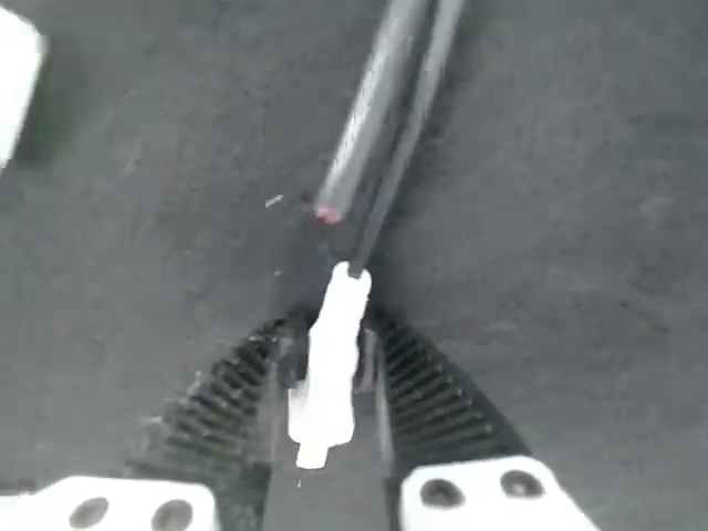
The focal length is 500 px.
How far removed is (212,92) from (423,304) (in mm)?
61

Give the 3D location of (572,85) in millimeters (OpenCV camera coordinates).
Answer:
(37, -29, 84)

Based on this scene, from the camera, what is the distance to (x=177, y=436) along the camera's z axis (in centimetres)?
8.8

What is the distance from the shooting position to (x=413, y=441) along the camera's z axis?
0.286 ft

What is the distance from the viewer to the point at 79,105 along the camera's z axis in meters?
0.10

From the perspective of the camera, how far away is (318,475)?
5.94 inches

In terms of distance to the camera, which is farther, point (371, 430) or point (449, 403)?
point (371, 430)

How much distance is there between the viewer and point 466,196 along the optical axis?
9.6 cm

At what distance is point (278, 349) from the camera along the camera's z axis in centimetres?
11.0

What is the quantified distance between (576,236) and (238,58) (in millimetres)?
72

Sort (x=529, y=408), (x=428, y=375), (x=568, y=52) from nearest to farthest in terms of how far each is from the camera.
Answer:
(x=568, y=52) → (x=428, y=375) → (x=529, y=408)

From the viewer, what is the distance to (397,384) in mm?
100

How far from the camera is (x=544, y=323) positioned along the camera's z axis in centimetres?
11.1

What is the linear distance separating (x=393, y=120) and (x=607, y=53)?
3.6 centimetres

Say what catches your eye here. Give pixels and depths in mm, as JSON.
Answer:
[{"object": "small white plug", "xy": [329, 382], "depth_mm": 115}]

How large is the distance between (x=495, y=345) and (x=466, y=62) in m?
0.06

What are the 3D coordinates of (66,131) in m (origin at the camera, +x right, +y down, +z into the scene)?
(-0.055, -0.025, 0.099)

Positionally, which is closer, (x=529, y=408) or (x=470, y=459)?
(x=470, y=459)
